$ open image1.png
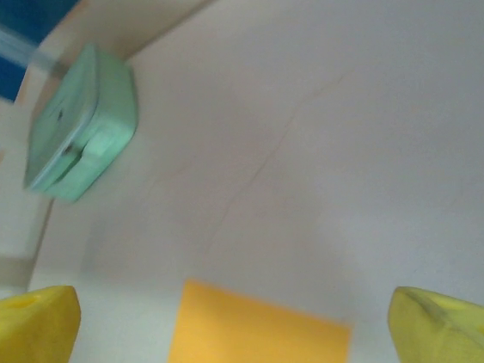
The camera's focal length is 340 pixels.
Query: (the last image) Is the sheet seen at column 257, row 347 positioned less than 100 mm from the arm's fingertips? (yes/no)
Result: No.
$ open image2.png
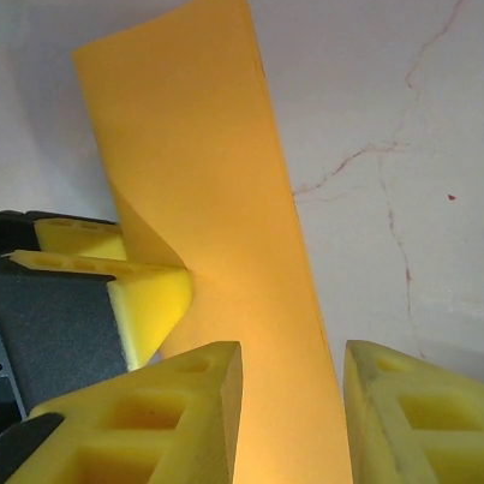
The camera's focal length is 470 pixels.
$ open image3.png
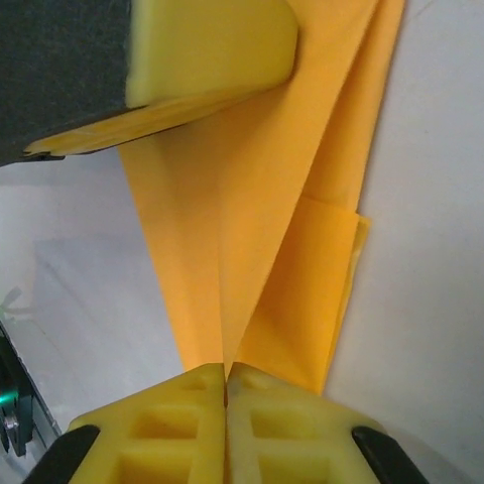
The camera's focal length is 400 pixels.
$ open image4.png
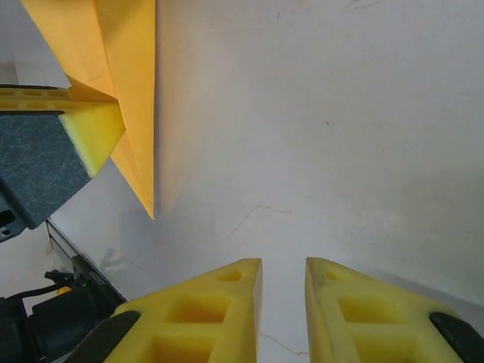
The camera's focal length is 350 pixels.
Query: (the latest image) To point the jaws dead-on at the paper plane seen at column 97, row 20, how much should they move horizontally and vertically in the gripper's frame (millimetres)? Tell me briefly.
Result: 83 mm left and 56 mm up.
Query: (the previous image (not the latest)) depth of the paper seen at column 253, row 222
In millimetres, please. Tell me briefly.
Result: 100 mm, roughly.
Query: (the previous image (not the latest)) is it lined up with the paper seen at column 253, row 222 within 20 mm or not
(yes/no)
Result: No.
